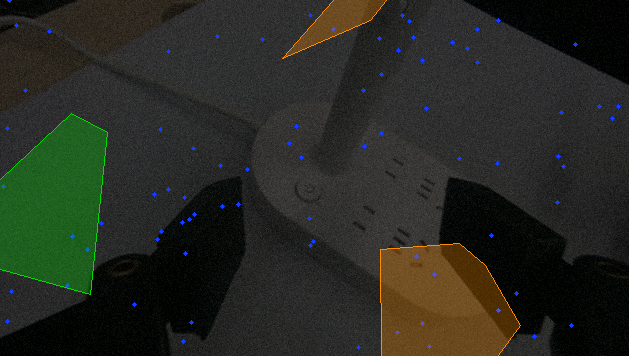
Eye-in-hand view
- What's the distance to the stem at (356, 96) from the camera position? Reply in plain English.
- I'd estimate 5.8in.
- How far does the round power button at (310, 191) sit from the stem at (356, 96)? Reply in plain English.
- Around 2.6in.
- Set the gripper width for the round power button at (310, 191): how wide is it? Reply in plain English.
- Best guess: 0.6in.
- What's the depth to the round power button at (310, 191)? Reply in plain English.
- Roughly 7.4in.
